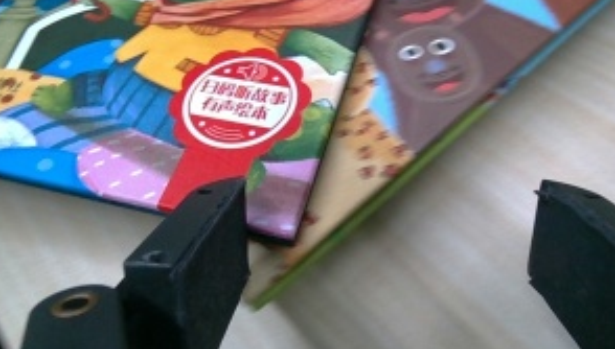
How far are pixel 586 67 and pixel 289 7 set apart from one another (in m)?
0.111

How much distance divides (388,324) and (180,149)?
72 millimetres

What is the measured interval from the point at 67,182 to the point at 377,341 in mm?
86

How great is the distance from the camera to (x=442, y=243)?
0.438 feet

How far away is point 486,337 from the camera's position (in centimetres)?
11.8

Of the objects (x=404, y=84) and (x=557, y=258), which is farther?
(x=404, y=84)

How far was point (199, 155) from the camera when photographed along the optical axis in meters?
0.107

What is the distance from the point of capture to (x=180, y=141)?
111 millimetres

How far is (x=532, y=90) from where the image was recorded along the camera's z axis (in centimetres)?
15.8

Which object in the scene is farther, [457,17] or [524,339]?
[457,17]

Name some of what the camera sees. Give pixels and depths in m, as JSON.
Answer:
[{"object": "brown book", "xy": [446, 49], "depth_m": 0.133}]

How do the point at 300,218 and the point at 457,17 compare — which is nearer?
the point at 300,218

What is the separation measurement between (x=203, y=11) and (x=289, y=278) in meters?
0.091

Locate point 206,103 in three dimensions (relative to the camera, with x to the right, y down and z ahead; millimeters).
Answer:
(-25, -18, 117)

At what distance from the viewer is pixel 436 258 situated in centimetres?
13.2

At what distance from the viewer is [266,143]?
4.15 inches

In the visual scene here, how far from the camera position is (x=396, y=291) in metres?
0.128

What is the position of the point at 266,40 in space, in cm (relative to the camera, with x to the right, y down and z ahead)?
(-1.1, -3.8, 13.0)
